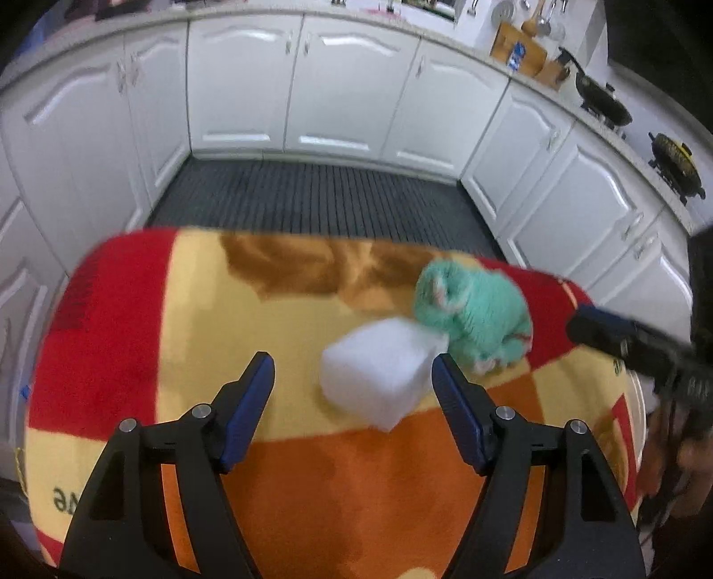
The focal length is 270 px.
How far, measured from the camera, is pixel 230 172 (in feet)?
3.401

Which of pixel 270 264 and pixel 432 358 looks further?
pixel 270 264

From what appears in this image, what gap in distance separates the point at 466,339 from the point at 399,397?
0.047 metres

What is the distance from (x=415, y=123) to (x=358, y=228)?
59.1cm

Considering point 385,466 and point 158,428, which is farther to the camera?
point 385,466

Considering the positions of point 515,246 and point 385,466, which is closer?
point 385,466

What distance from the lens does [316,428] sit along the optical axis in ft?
0.423

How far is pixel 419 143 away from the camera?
1.144 metres

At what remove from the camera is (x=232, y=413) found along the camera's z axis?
0.243ft

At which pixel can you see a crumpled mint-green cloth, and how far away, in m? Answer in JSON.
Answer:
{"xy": [475, 319], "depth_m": 0.122}

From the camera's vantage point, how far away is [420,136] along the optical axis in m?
1.110

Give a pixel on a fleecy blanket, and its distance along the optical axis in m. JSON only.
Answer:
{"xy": [178, 312], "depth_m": 0.145}

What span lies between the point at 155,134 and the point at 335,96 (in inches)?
28.23

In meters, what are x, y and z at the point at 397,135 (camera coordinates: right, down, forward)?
(0.202, -0.716, 1.107)

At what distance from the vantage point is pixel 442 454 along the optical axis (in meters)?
0.132

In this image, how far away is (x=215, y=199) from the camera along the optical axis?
92.0 centimetres

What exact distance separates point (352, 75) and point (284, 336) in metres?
1.122

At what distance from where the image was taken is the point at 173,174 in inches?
34.72

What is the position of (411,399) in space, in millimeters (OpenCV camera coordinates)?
(27, 50, 118)
